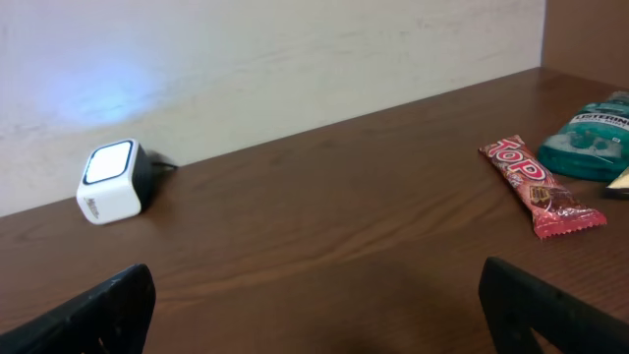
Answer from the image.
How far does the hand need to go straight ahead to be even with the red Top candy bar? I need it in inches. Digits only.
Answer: 8.7
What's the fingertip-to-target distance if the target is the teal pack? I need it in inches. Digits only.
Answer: 15.9
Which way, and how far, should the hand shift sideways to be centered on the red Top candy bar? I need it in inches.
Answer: 9.2 to the right
